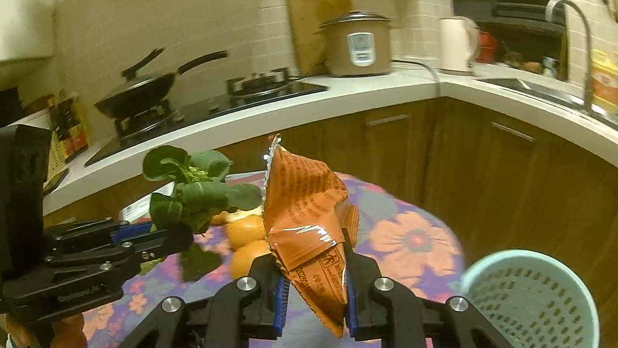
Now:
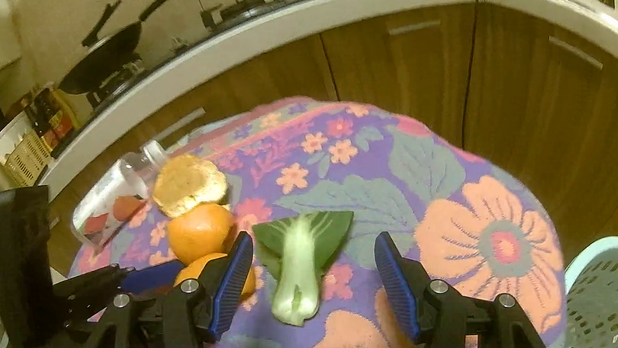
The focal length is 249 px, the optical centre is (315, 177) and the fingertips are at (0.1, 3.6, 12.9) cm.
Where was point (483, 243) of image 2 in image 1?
[405, 238]
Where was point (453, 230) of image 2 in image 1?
[389, 233]
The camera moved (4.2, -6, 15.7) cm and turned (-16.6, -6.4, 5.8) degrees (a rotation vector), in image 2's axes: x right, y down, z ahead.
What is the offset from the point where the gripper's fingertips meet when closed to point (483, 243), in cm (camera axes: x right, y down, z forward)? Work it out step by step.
In image 1: (405, 238)
Lens distortion: large, but it mostly cancels out here
With the camera's turn undone = (405, 238) rotated by (16.6, 6.4, -5.8) degrees = (438, 155)
Disparity in y = 155 - 243 = -88 px
Pixels from centre = 155 - 177 = -22 px
Depth = (focal length * move down - pixels from centre * move ahead) / disparity = (249 * (-6) - (-22) * 15.7) / (-88) = (-1494 - (-345.4)) / (-88) = -1148.6 / (-88) = 13.1 cm
Right of the camera ~ 10.9 cm
Down from the camera ~ 4.2 cm
From the fingertips = (right, down, depth) - fingertips = (10.9, 4.2, 13.1) - (0.1, 3.6, 12.9) = (10.8, 0.6, 0.2) cm
Between the fingers? no
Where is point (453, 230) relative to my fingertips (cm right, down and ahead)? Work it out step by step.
In image 1: (389, 233)
Lens distortion: large, but it mostly cancels out here
With the camera's turn undone = (389, 233) rotated by (16.6, 6.4, -5.8) degrees = (421, 151)
Disparity in y = 151 - 230 = -79 px
Pixels from centre = 151 - 177 = -26 px
Depth = (focal length * move down - pixels from centre * move ahead) / disparity = (249 * (-6) - (-26) * 15.7) / (-79) = (-1494 - (-408.2)) / (-79) = -1085.8 / (-79) = 13.7 cm
Right of the camera ~ 8.7 cm
Down from the camera ~ 3.3 cm
From the fingertips = (right, down, depth) - fingertips = (8.7, 3.3, 13.7) - (0.1, 3.6, 12.9) = (8.6, -0.3, 0.8) cm
Between the fingers? no
